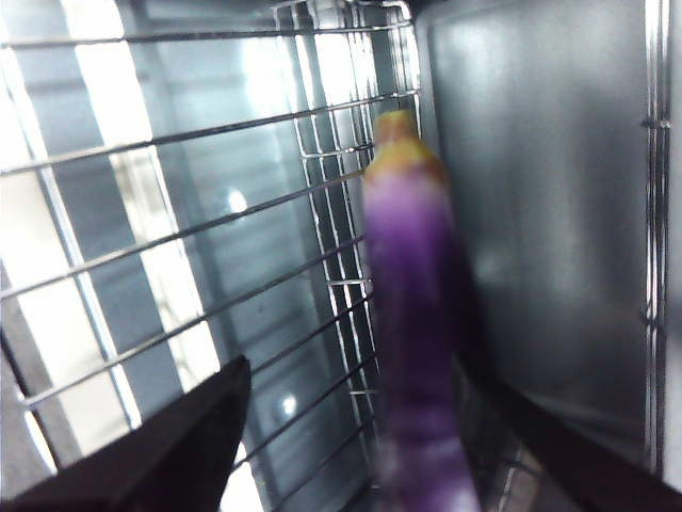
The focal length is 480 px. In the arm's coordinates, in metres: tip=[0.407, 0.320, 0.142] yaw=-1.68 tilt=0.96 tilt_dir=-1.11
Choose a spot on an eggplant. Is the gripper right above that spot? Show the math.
Eggplant: at (416, 321)
Going straight down, the gripper lands at: (153, 343)
Offset right in the image ~ 0.063 m
Offset up in the image ~ 0.009 m
Image right, in the arm's axes = (cos(yaw), sin(yaw)) = (cos(-1.68), sin(-1.68)) = (-0.109, -0.994)
Image up, in the arm's axes = (-sin(yaw), cos(yaw)) = (0.994, -0.109)
Move = offset right * image right + offset up * image up = 0.063 * (-0.109, -0.994) + 0.009 * (0.994, -0.109) = (0.002, -0.064) m
Target = tip + move = (0.407, 0.320) + (0.002, -0.064) = (0.409, 0.256) m
Length of the move = sqrt(0.002**2 + (-0.064)**2) = 0.064 m
Lined up (within 0.02 m)? 0.064 >= 0.02, so no
